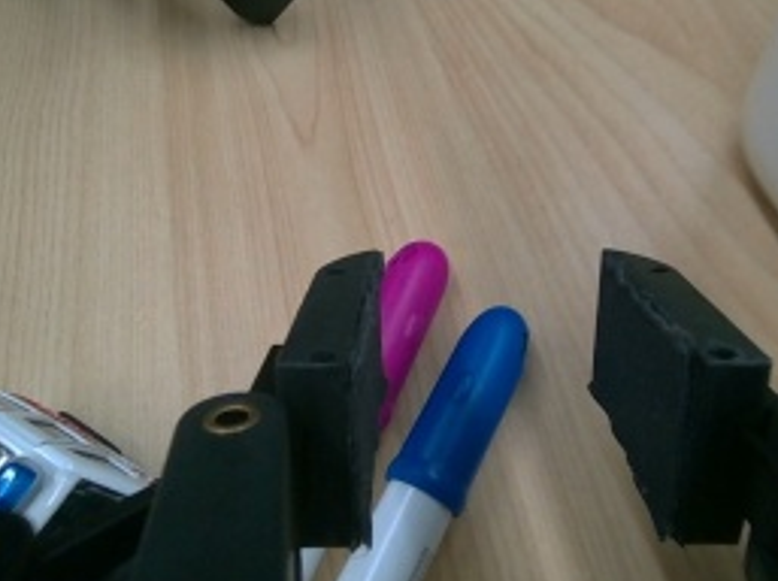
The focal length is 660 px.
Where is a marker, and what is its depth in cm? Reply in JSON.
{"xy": [434, 467], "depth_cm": 13.0}
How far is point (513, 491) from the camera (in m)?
0.142
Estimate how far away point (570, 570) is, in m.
0.134
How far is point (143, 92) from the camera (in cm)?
21.4
